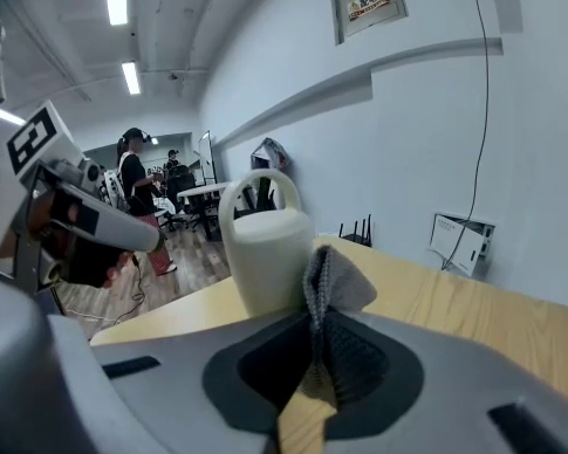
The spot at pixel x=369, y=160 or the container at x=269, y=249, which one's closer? The container at x=269, y=249 sits closer.
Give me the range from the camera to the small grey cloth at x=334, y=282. I'd say 10.4 centimetres.
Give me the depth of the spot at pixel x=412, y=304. The spot at pixel x=412, y=304 sits about 21.3 centimetres away.
